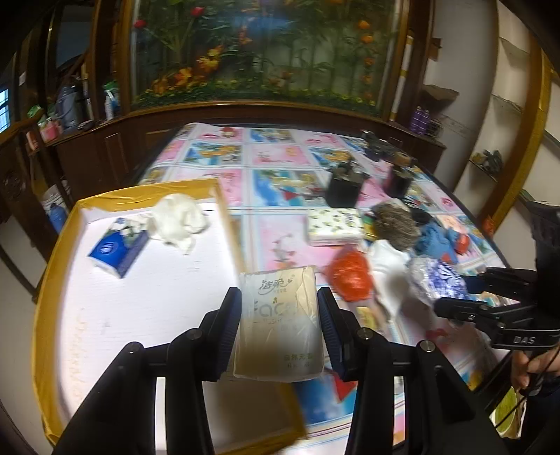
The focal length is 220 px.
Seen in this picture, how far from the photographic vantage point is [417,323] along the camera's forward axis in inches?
7.99

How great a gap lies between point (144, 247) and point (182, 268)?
0.065 metres

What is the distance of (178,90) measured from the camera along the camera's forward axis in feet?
3.291

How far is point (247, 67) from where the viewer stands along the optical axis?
3.362 ft

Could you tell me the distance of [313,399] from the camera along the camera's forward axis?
145 millimetres

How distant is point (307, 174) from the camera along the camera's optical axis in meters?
0.425

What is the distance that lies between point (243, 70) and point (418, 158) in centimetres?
143.5

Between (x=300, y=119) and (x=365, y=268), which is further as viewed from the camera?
(x=300, y=119)

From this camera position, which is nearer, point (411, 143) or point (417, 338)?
point (417, 338)

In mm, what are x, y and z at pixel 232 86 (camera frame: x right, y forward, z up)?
(-295, 1098, 940)

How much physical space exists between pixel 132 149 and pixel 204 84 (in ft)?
2.168

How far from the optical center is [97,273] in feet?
0.618

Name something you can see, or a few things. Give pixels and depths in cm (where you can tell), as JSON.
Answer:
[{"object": "crumpled white cloth", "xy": [180, 219], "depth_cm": 24.1}, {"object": "yellow-rimmed box", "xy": [56, 252]}, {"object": "blue tissue pack", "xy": [116, 249], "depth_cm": 19.2}, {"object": "beige tissue pack", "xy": [280, 326], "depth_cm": 10.6}]

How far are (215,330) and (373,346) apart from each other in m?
0.065

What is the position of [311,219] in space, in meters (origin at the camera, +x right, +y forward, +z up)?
(0.042, 0.283, 0.021)

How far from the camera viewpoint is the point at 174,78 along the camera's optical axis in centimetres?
95.0

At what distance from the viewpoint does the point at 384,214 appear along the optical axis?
0.868 feet

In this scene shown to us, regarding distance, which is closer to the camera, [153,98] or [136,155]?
[153,98]
